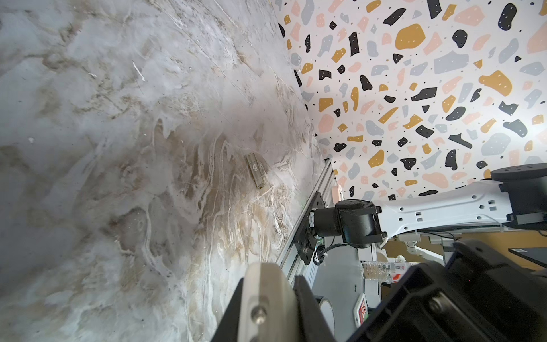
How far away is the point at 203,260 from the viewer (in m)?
0.225

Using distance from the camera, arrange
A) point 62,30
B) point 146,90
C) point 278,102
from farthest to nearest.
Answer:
1. point 278,102
2. point 146,90
3. point 62,30

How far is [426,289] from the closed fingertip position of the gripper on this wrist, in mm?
82

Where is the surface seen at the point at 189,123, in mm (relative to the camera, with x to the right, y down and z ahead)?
(-102, -66, 243)

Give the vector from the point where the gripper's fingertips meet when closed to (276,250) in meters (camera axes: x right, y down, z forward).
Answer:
(0.013, 0.067, 0.251)

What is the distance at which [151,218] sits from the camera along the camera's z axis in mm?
188

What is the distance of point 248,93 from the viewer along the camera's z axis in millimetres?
364

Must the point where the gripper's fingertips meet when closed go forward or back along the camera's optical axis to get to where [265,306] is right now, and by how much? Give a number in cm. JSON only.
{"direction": "back", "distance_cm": 2.8}

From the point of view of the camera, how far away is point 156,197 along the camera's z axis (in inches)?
7.68

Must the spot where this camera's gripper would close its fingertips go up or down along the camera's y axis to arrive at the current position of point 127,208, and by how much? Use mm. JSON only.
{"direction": "up", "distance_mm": 27}

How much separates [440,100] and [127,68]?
718 mm

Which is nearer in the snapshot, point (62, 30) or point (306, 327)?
point (306, 327)

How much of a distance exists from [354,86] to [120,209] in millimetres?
660

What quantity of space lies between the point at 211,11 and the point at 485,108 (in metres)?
0.700

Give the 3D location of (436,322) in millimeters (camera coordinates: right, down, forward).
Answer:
(84, 66, 96)

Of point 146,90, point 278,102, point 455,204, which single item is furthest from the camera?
point 278,102

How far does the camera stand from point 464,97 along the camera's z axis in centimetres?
51.6

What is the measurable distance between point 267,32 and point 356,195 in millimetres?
587

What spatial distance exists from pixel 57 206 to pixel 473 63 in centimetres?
80.8

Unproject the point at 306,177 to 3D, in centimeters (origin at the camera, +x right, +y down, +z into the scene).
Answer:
(10.0, -0.5, 51.6)

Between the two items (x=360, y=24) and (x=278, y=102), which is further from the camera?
(x=360, y=24)

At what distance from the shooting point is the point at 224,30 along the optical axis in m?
0.338

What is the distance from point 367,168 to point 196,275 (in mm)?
653

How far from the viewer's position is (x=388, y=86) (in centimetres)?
57.0

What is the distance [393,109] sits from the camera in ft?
1.927

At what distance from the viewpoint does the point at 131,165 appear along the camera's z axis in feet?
0.596

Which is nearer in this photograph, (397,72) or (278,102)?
(278,102)
